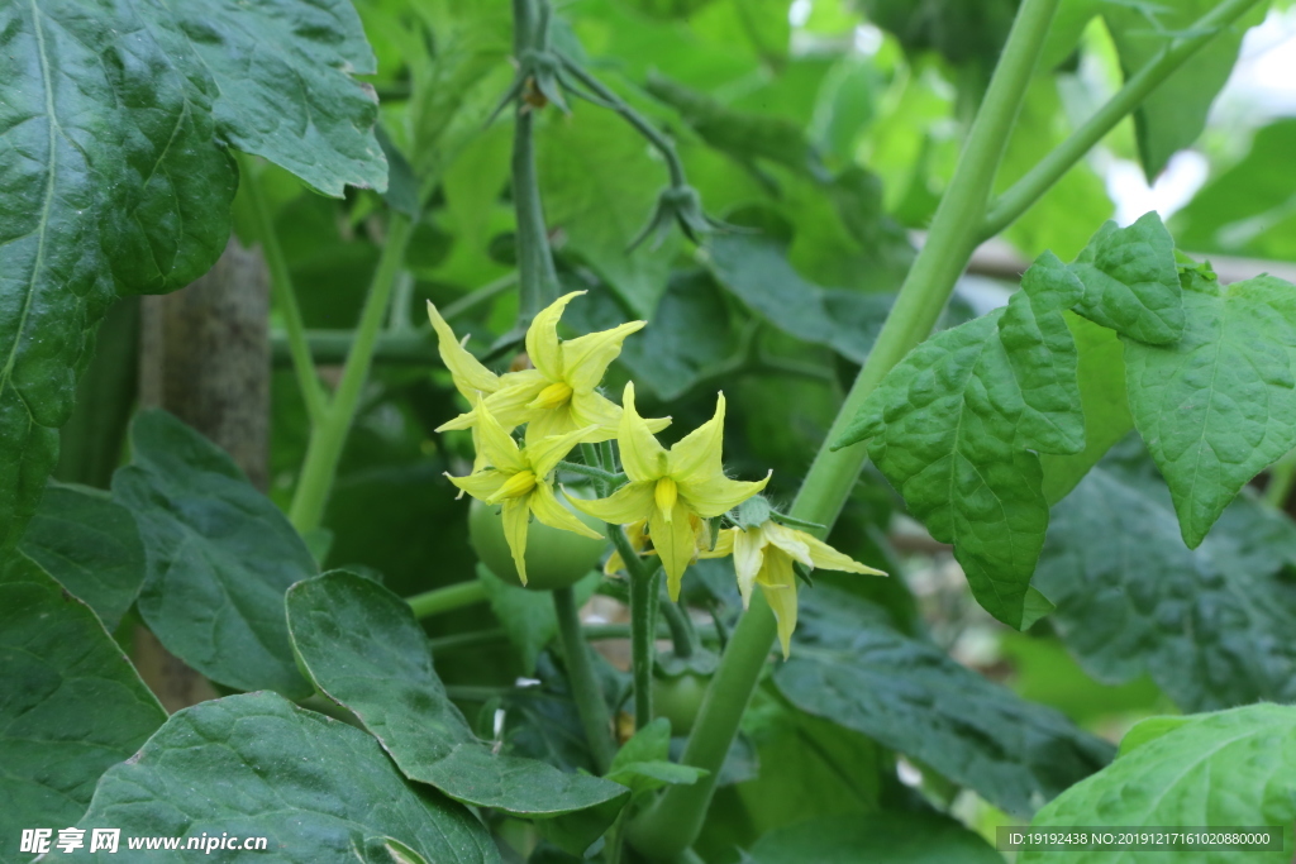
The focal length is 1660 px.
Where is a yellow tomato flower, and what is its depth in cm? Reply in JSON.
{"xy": [558, 382], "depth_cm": 19.2}
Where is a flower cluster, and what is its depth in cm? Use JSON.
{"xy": [646, 467], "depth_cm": 18.0}
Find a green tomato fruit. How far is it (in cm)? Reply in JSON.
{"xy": [541, 548], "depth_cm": 21.5}
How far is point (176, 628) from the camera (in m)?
0.219
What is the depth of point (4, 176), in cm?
17.8
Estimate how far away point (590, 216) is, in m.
0.293
